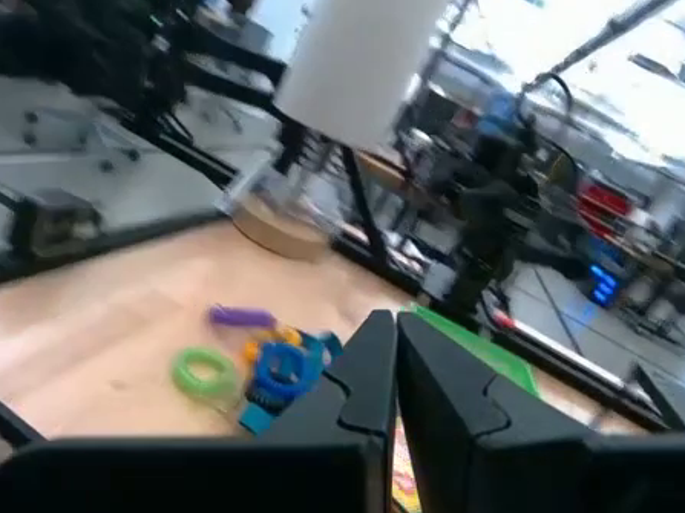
The point at (0, 360) appears at a camera distance of 31.3cm.
In the depth comparison of the point at (129, 160) and the point at (681, 264), the closer one is the point at (129, 160).
The point at (244, 281) is at a depth of 56.2cm.
The camera is separated from the point at (580, 372) by 77.8cm.
Taking depth into account, the point at (681, 264) and the point at (183, 69) are 499.2cm apart.
